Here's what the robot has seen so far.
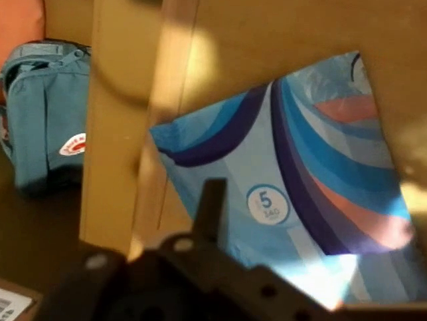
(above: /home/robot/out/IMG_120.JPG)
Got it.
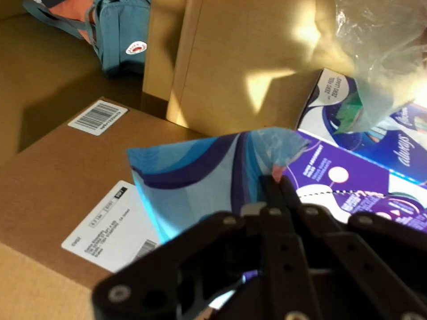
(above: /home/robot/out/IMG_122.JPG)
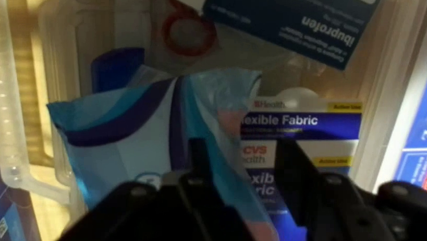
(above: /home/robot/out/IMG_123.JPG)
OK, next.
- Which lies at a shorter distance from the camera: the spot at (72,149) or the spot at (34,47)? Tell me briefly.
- Looks like the spot at (72,149).
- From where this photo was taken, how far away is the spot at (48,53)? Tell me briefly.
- Roughly 19.1 centimetres from the viewpoint.
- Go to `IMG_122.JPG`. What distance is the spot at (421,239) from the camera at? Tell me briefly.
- Around 10.8 centimetres.
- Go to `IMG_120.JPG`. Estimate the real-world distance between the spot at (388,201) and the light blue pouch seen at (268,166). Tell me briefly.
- Straight line: 5.9 centimetres.
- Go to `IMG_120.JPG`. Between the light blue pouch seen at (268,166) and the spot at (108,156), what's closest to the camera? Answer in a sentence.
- The nearer one is the light blue pouch seen at (268,166).
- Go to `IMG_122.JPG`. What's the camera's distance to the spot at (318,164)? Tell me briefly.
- Close to 27.0 centimetres.
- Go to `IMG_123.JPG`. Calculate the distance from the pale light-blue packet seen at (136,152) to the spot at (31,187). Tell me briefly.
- Approximately 9.4 centimetres.
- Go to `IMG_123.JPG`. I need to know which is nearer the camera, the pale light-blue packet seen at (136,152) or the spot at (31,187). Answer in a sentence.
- It looks like the pale light-blue packet seen at (136,152) is nearer.
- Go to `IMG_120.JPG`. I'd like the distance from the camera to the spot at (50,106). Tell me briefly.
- Roughly 58.4 centimetres.
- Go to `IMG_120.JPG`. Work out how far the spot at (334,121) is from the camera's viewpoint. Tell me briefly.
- About 21.4 centimetres.
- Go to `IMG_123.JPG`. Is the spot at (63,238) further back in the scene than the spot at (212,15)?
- No
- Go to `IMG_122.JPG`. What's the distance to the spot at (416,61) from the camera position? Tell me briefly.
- 31.2 centimetres.
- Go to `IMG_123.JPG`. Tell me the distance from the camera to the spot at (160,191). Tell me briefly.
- About 12.7 centimetres.
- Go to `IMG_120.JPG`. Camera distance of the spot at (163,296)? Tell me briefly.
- The camera is 11.5 centimetres from the spot at (163,296).
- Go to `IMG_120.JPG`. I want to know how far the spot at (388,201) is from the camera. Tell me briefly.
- About 22.0 centimetres from the camera.
